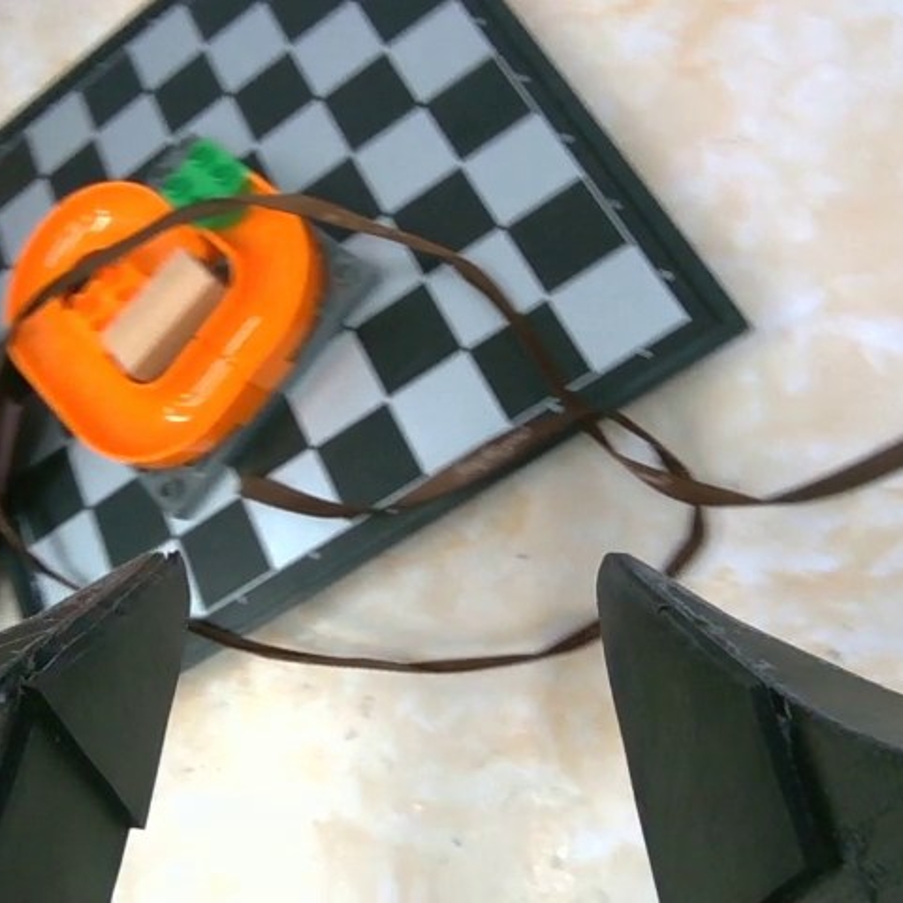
How far in the gripper's pointing direction does the chessboard near [397, 108] lie beyond the fingertips? Tell me briefly.
Answer: 0.253 m.
In order to align with the brown ribbon near [668, 478], should the arm translate left or right? Tell me briefly.
Answer: Looks like right.
Distance from the jaw tips to the brown ribbon near [668, 478] along the approach axis? Tell me briefly.
Answer: 0.089 m from the fingertips.
